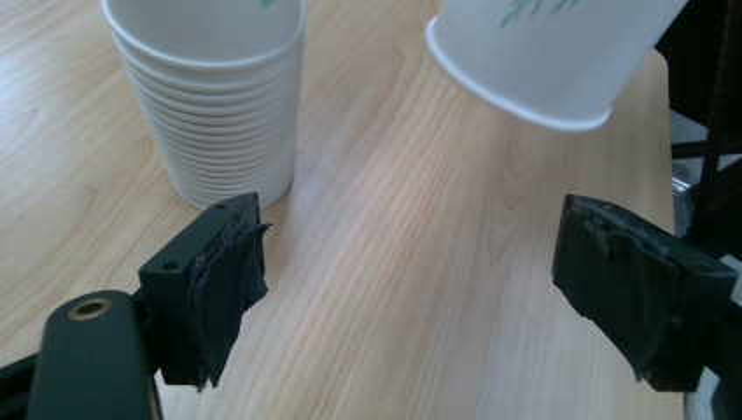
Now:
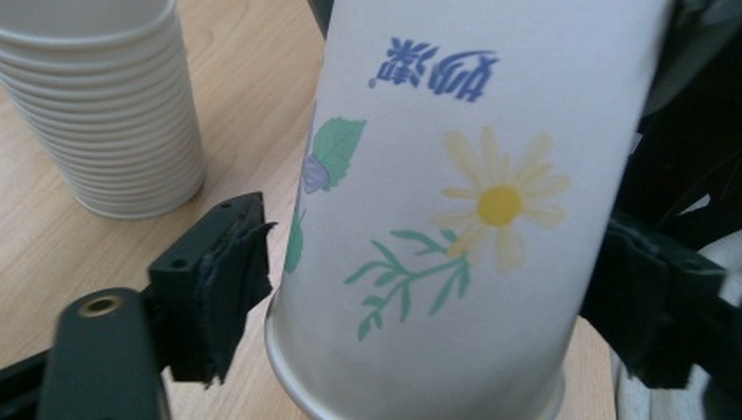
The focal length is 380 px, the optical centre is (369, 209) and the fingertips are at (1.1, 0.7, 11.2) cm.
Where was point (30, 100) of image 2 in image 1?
[162, 110]
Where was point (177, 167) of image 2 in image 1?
[276, 170]
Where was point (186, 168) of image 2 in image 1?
[282, 171]
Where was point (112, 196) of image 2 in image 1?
[217, 195]
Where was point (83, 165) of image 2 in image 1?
[196, 168]
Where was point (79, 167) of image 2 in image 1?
[192, 169]
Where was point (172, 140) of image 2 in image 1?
[276, 149]
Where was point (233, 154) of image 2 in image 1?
[318, 150]
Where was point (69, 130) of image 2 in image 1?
[191, 139]
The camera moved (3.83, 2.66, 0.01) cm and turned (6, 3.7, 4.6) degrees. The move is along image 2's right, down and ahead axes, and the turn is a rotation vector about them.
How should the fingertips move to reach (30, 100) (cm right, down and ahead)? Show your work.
In image 1: (162, 110)
Lens distortion: small
With the camera's turn undone = (162, 110) rotated by (-6, -3.7, -4.6) degrees = (128, 167)
Shift in x = 128 - 30 = 98 px
Pixels from centre = 128 - 369 = -241 px
Depth = (focal length * move right - pixels from centre * move ahead) / shift = (380 * 3.83 - (-241) * 0.01) / 98 = (1455.4 - (-2.41)) / 98 = 1457.81 / 98 = 14.9 cm
Right of the camera = (x - centre x) * depth / focal length = (30 - 369) * 14.9 / 380 = -13.3 cm
Down from the camera = (y - centre y) * depth / focal length = (100 - 209) * 14.9 / 380 = -4.3 cm
Offset = (right, down, depth) - fingertips = (-13.3, -4.3, 14.9) - (1.1, 0.7, 11.2) = (-14.4, -5.0, 3.7) cm
Would the fingertips close on that exact spot? no
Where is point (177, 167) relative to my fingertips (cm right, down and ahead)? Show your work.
In image 1: (276, 170)
Lens distortion: small
With the camera's turn undone = (276, 170) rotated by (-6, -3.7, -4.6) degrees = (249, 218)
Shift in x = 249 - 177 = 72 px
Pixels from centre = 249 - 369 = -120 px
Depth = (focal length * move right - pixels from centre * move ahead) / shift = (380 * 3.83 - (-120) * 0.01) / 72 = (1455.4 - (-1.2)) / 72 = 1456.6 / 72 = 20.2 cm
Right of the camera = (x - centre x) * depth / focal length = (177 - 369) * 20.2 / 380 = -10.2 cm
Down from the camera = (y - centre y) * depth / focal length = (167 - 209) * 20.2 / 380 = -2.2 cm
Offset = (right, down, depth) - fingertips = (-10.2, -2.2, 20.2) - (1.1, 0.7, 11.2) = (-11.3, -2.9, 9.0) cm
Would the fingertips close on that exact spot? no
